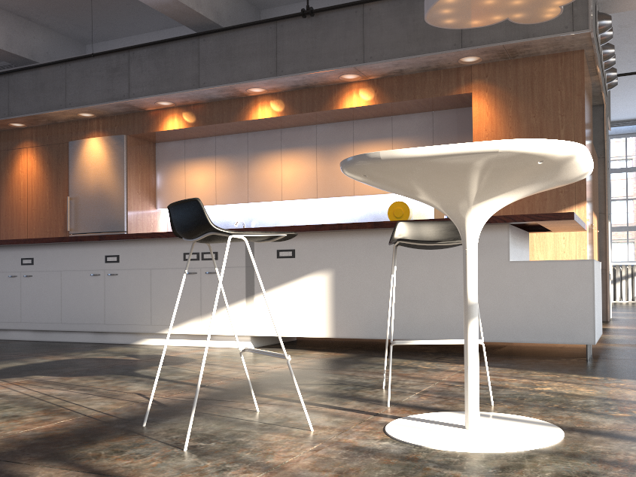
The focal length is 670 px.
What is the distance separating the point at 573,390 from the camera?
3104 millimetres

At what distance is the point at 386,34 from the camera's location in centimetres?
670

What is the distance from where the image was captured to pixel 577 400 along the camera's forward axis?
285cm

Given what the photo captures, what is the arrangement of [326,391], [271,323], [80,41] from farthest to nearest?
[80,41]
[271,323]
[326,391]

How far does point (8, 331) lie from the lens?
21.6ft

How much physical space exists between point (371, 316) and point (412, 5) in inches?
133

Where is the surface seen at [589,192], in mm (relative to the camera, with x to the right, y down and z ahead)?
(2754, -463, 6673)

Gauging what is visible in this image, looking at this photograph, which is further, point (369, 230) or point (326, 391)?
point (369, 230)

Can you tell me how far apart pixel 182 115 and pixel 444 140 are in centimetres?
324

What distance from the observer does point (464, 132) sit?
7.35 metres

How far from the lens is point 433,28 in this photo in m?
6.49

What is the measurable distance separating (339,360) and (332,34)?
12.5ft

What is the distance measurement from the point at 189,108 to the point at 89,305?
3.17 meters

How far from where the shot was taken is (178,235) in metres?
2.59

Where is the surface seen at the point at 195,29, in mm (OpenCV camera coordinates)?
(-1418, -2414, 7918)

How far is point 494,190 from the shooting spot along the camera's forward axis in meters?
2.18

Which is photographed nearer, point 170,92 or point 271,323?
point 271,323

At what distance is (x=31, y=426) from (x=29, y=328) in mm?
4193

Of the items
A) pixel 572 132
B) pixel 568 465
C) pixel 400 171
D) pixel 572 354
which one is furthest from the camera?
pixel 572 132

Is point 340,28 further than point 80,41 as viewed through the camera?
No

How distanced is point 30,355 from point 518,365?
3570 millimetres

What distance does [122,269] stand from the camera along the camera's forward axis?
5.93 m

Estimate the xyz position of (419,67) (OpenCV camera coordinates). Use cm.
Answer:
(104, -175, 687)
